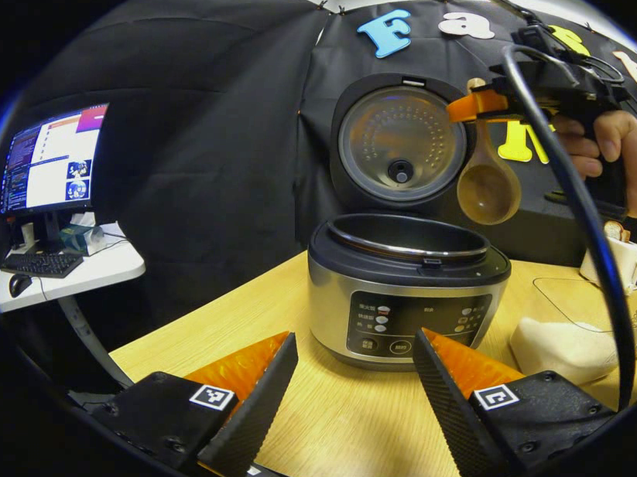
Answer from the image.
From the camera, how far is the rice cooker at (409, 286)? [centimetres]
~16.0 cm

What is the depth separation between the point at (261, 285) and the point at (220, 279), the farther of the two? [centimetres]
~42.8 cm

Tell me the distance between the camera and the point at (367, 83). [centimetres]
~25.7 cm

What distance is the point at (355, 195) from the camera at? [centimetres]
~35.4 cm

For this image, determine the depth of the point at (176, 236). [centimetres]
~71.2 cm

